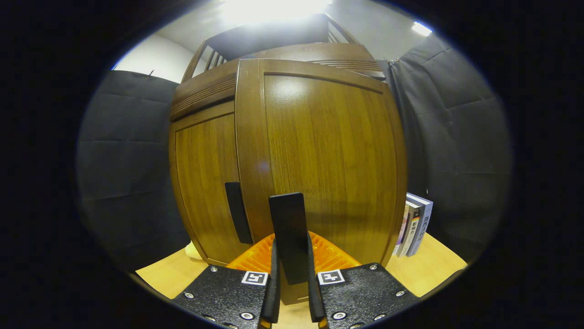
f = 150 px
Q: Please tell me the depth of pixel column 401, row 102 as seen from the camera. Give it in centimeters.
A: 74.0
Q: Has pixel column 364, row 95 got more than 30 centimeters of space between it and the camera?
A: no
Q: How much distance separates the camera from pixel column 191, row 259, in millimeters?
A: 371
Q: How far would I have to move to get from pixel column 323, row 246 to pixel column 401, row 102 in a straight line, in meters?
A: 1.162
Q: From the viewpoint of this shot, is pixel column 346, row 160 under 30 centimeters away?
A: yes
